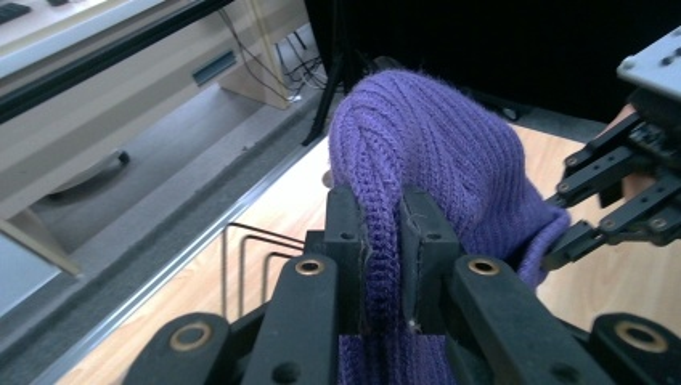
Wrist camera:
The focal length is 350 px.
Measured from the camera, the closer of the fabric @ <386, 265> and the spot at pixel <171, 271> is the fabric @ <386, 265>.
From the lens, the spot at pixel <551, 146> is about 0.54m away.
The spot at pixel <477, 287> lies at roughly 0.06m from the camera.
The photo places the spot at pixel <89, 295> at a depth of 1.22m.
The distance from the camera to the spot at pixel <598, 257> minus the distance to the spot at pixel <347, 172> comes out to 0.30m.
By my estimate, the spot at pixel <110, 97> is 1.18m from the camera.
